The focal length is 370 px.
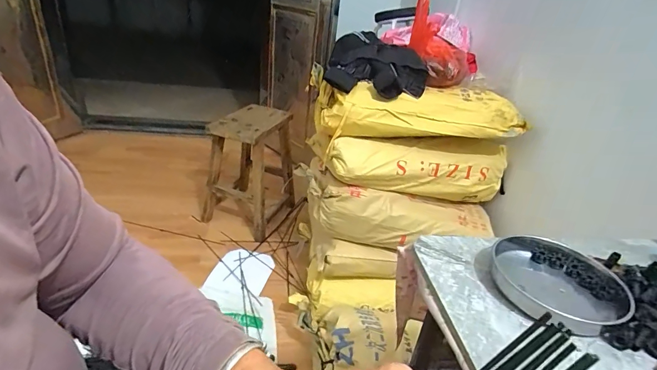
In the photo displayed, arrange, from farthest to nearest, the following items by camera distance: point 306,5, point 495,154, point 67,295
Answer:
1. point 306,5
2. point 495,154
3. point 67,295

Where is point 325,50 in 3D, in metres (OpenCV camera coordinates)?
(-0.017, -0.885, 2.407)

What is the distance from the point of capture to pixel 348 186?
1.195 metres

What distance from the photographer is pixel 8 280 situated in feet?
0.599

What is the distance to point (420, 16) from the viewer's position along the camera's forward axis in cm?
124.9

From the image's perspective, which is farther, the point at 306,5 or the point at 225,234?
the point at 306,5

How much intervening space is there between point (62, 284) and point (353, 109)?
0.957 m

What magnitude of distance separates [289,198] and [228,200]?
0.345 meters

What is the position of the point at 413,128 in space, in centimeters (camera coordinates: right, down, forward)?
(26.6, -17.7, 115.2)

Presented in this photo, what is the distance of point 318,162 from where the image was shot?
1.413 metres

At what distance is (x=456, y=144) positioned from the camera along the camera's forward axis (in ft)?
4.201

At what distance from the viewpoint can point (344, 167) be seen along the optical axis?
3.734 feet

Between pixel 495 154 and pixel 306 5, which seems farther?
pixel 306 5

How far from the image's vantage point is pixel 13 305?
187 millimetres

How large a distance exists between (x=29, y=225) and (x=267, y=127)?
1552mm

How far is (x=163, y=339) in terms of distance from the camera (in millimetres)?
243

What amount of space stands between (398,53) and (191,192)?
162.6cm

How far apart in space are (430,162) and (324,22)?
148.4 centimetres

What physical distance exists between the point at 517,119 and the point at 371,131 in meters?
0.469

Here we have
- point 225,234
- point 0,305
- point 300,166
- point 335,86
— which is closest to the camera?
point 0,305

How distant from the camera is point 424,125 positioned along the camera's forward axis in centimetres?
114.3

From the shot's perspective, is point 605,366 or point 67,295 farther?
point 605,366

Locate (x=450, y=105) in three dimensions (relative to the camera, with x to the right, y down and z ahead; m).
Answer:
(0.391, -0.255, 1.174)
